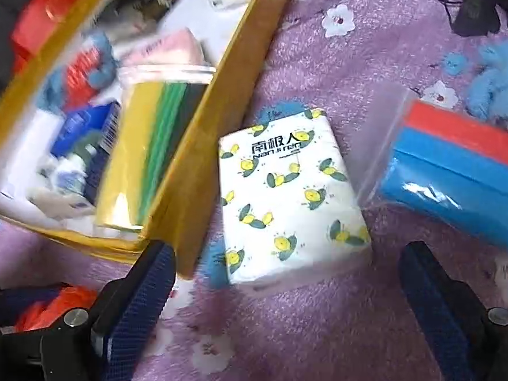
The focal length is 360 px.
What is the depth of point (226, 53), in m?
0.171
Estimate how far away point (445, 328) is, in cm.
7.3
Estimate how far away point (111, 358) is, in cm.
6.4
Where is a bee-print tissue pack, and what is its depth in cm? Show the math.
Position in the image: (290, 212)
Edge pixels: (223, 221), (350, 184)
Apparent size = sqrt((350 - 223)^2 + (221 - 184)^2) = 132 px
Physical size ≈ 5.1 cm
Depth = focal length * physical size / apparent size = 360 * 5.1 / 132 = 13.9 cm
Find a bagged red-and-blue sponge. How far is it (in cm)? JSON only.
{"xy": [499, 186], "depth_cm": 11.2}
